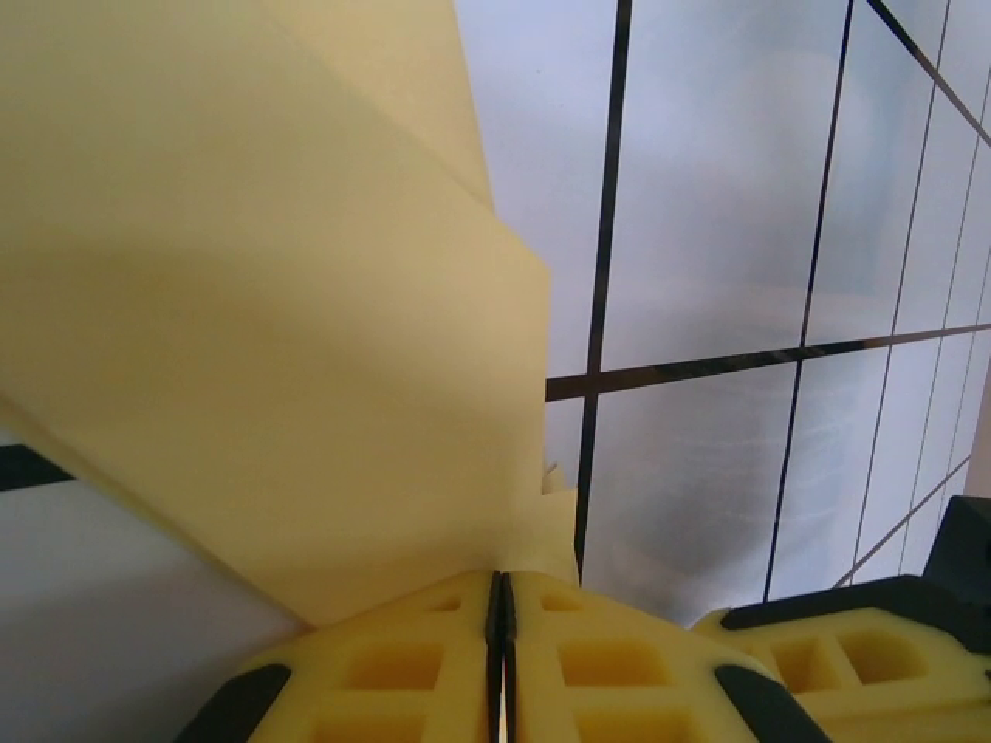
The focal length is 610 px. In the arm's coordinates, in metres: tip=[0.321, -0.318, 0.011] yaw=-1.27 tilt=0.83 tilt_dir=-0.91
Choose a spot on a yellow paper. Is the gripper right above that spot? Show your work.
Yellow paper: pixel (273, 332)
Spot straight below the gripper: (488, 590)
Error right in the image ≈ -0.033 m
Error up in the image ≈ 0.044 m
Image right, in the arm's axes = (cos(yaw), sin(yaw)) = (cos(-1.27), sin(-1.27)) = (0.296, -0.955)
Image up, in the arm's axes = (-sin(yaw), cos(yaw)) = (0.955, 0.296)
Move = error right × image right + error up × image up = -0.033 × (0.296, -0.955) + 0.044 × (0.955, 0.296) = (0.032, 0.045) m
New position = tip + move = (0.321, -0.318) + (0.032, 0.045) = (0.353, -0.273) m
Distance to move = √(0.032² + 0.045²) = 0.055 m
Lined up (within 0.02 m)? 0.055 ≥ 0.02, so no
